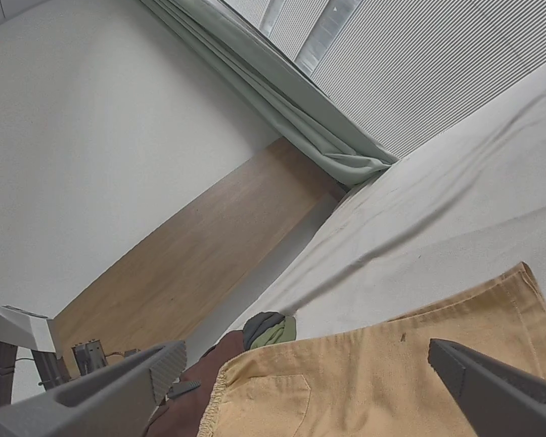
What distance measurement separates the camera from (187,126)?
1.27 metres

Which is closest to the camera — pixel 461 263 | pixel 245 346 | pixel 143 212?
pixel 461 263

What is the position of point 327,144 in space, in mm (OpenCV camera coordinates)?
(255, -350, 1200)

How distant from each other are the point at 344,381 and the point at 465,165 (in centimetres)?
48.6

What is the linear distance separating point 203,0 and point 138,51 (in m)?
0.49

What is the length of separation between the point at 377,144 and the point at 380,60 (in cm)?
36.7

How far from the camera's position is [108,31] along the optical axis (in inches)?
51.62

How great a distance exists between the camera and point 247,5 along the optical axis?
1168mm

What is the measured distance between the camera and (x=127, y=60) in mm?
1291

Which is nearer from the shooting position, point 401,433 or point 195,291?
point 401,433

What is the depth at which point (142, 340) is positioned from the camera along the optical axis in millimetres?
872

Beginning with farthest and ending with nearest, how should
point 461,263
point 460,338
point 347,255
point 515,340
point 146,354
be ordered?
1. point 347,255
2. point 461,263
3. point 460,338
4. point 515,340
5. point 146,354

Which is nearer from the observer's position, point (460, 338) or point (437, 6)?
point (460, 338)

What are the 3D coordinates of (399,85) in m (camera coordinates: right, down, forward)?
(0.497, -0.536, 0.903)

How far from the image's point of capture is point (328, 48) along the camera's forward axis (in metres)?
1.02

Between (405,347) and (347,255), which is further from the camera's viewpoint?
(347,255)

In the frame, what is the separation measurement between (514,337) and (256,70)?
1380 millimetres

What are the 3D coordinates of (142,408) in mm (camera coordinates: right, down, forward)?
(-40, 56, 65)

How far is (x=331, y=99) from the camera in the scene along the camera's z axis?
1148 mm

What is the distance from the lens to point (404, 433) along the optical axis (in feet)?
0.49

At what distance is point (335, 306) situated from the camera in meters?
0.46

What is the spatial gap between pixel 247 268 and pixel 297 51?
1047 millimetres

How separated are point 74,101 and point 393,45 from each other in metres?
1.52
